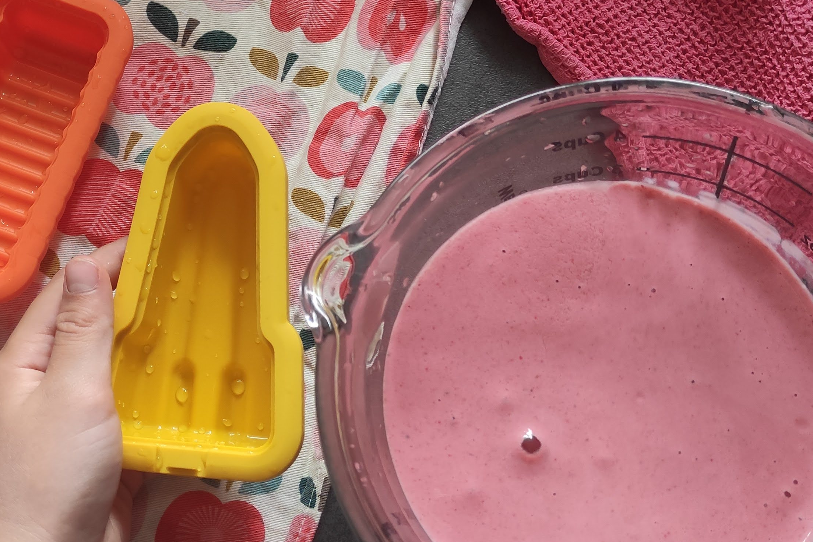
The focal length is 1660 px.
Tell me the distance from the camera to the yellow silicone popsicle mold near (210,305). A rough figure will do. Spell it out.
fifty-four centimetres
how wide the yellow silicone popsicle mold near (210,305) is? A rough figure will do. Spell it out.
five centimetres
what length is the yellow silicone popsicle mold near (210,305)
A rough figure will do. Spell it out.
twelve centimetres
